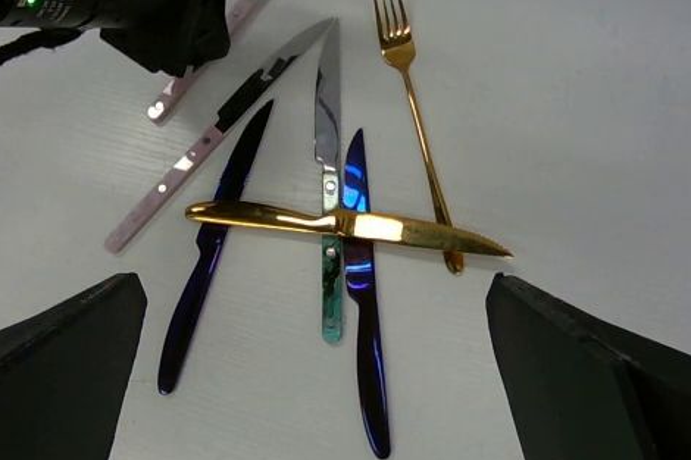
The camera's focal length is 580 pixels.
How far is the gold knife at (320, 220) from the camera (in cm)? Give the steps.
True size: about 20.3 cm
Endpoints: (189, 205), (494, 241)
Size in pixels = sqrt((494 - 189)^2 + (241 - 205)^2) = 307 px
Depth = focal length * true size / size in pixels = 580 * 20.3 / 307 = 38.4 cm
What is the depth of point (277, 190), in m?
0.402
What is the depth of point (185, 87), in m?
0.431
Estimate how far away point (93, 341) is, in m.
0.118
